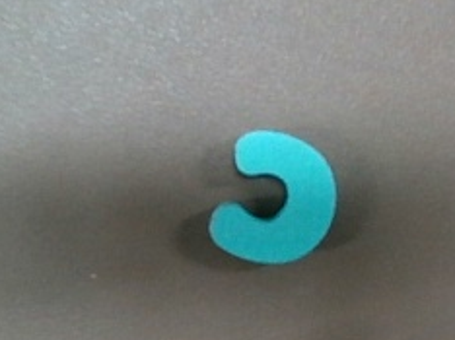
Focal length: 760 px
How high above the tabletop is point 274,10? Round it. It's 0.00 meters up.
